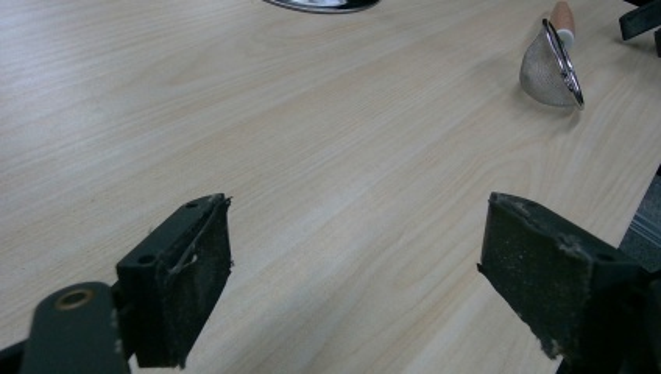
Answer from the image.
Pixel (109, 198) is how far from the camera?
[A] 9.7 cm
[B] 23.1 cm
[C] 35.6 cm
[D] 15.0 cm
[D] 15.0 cm
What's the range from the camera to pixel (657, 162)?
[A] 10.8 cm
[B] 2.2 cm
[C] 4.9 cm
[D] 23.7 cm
[D] 23.7 cm
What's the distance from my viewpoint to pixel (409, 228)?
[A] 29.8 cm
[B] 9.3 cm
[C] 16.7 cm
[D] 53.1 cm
[C] 16.7 cm
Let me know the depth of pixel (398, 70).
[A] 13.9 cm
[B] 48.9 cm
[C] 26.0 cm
[C] 26.0 cm
